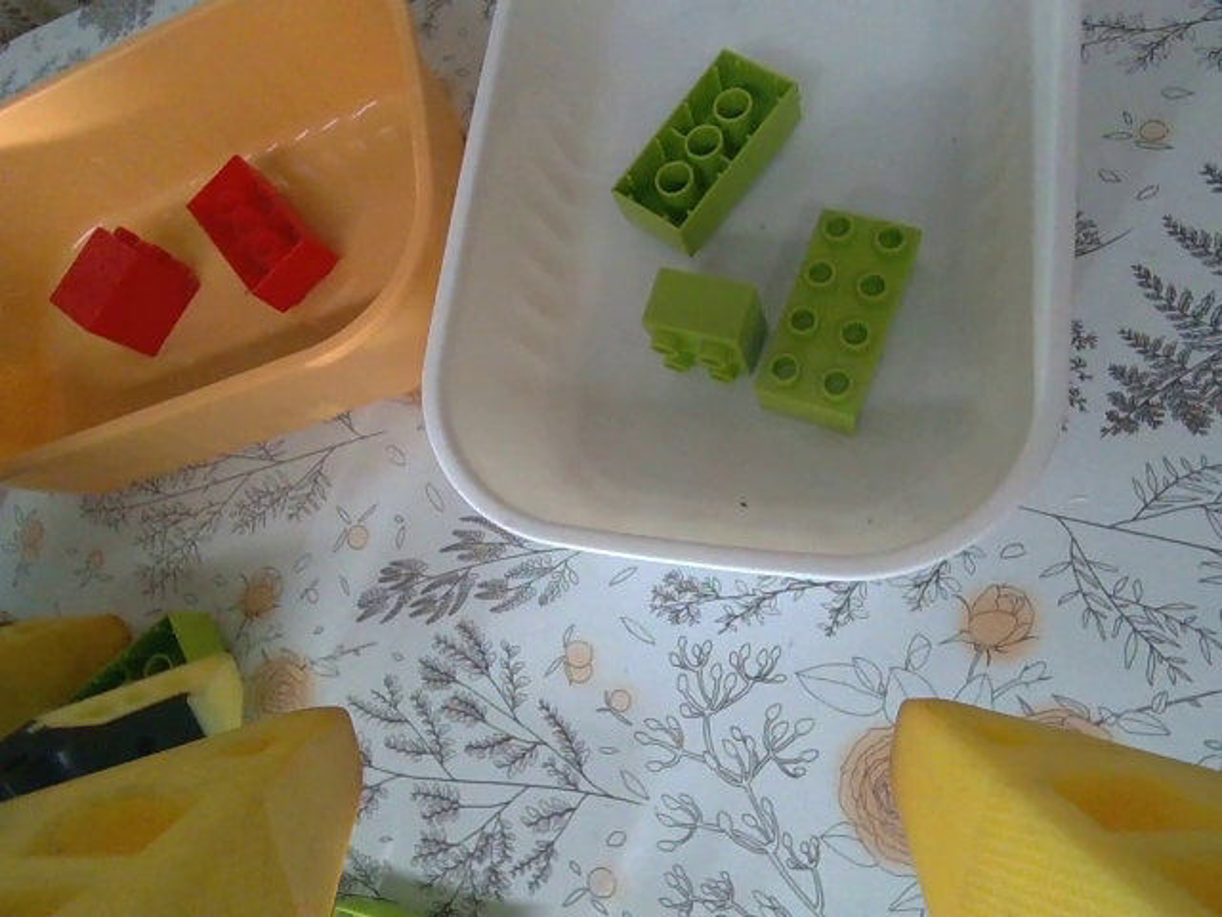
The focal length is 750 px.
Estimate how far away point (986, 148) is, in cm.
24.0
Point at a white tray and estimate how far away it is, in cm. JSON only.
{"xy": [940, 104], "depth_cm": 25.2}
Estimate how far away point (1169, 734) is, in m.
0.197
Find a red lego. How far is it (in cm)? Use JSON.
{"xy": [270, 247], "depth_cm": 30.1}
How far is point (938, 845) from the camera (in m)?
0.082
